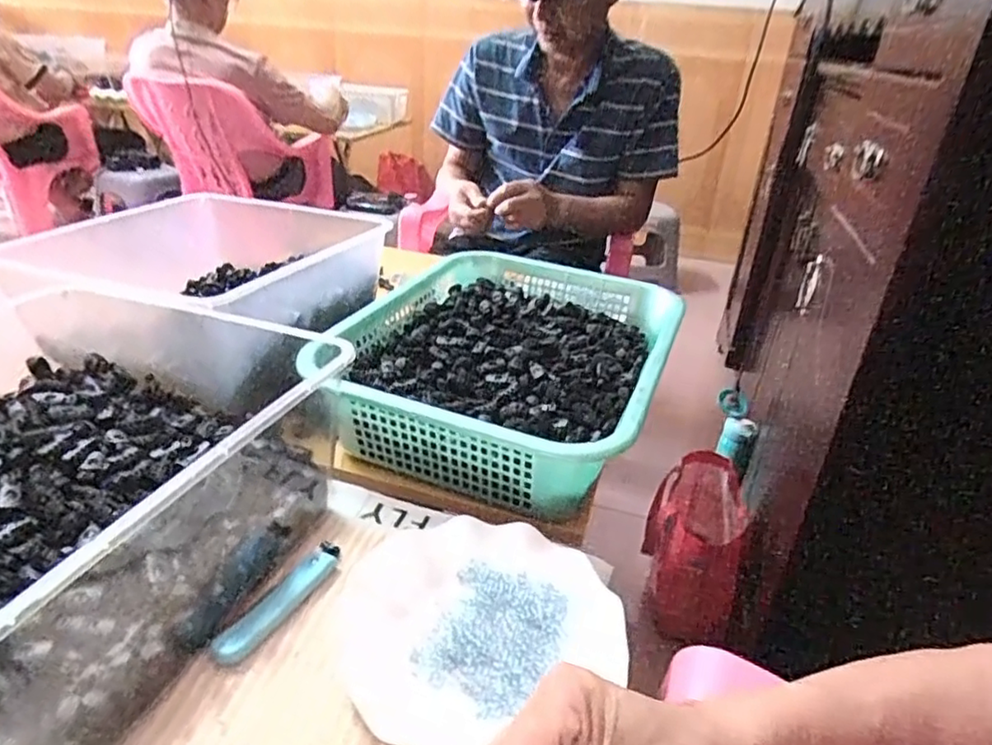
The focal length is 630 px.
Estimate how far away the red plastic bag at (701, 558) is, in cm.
108.3
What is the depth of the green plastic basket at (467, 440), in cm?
67.0
